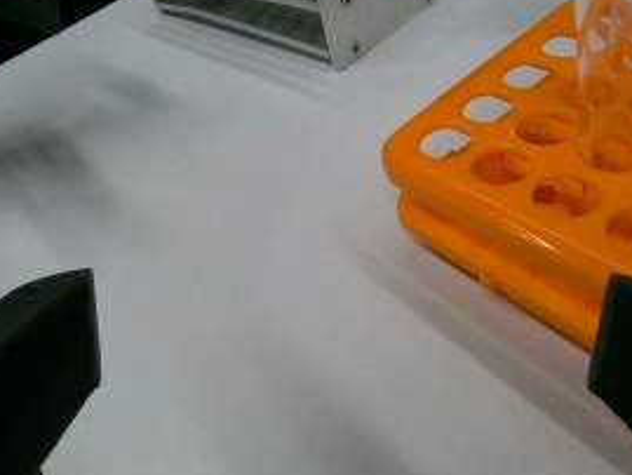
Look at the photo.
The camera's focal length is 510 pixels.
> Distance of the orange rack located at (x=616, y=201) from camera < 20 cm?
yes
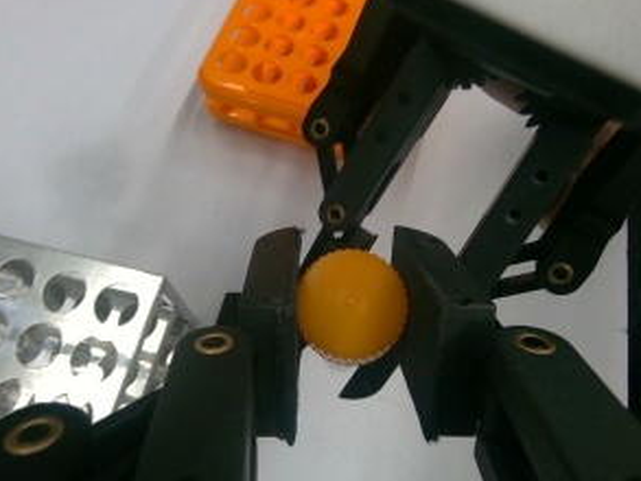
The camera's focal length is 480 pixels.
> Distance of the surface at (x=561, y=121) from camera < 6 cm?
no
